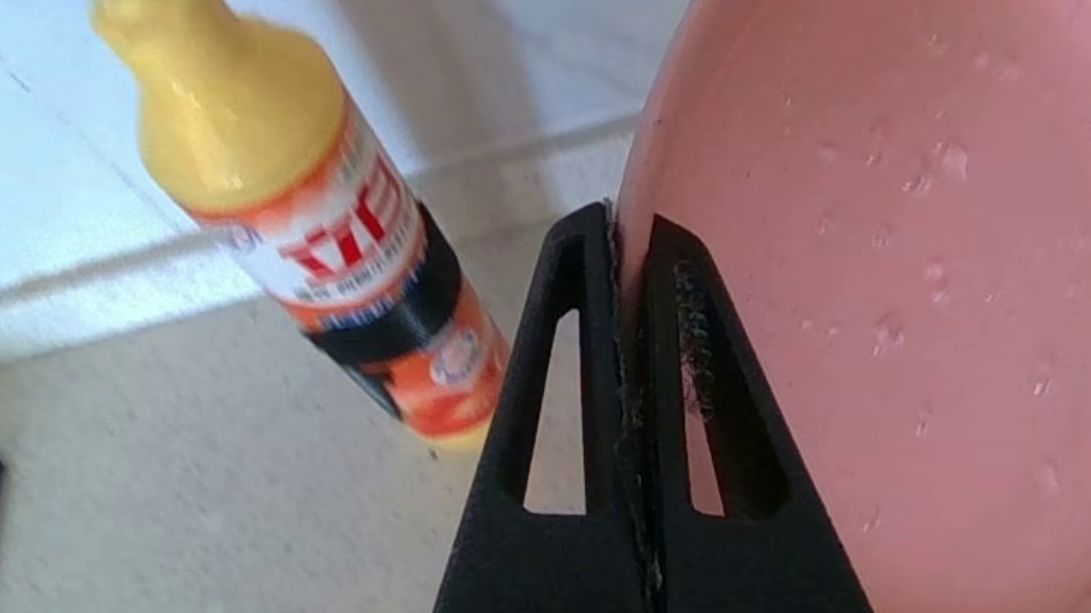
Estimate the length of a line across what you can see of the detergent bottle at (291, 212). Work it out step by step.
True span ≈ 5.1 cm
Endpoints: (239, 263), (374, 133)
Apparent span = √((374 - 239)² + (263 - 133)²) = 187 px
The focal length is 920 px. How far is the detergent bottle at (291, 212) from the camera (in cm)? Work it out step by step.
Depth = focal length · true span / apparent span = 920 · 5.1 / 187 = 25.1 cm
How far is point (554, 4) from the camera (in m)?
0.355
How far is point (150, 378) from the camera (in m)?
0.456
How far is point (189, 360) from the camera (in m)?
0.455
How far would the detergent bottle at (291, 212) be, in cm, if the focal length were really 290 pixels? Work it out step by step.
Depth = focal length · true span / apparent span = 290 · 5.1 / 187 = 7.9 cm
